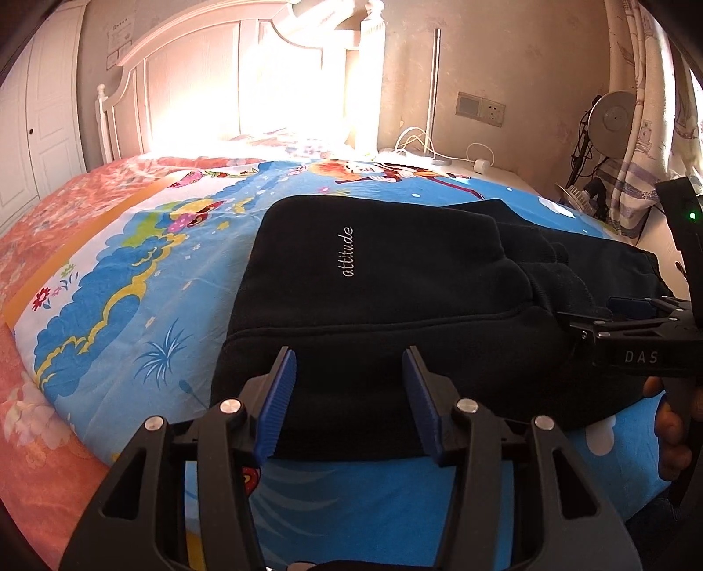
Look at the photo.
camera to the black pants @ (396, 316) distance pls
153 mm
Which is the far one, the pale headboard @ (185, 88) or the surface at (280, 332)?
the pale headboard @ (185, 88)
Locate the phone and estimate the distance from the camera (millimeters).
not in frame
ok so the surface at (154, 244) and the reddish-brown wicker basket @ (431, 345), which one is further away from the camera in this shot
not in view
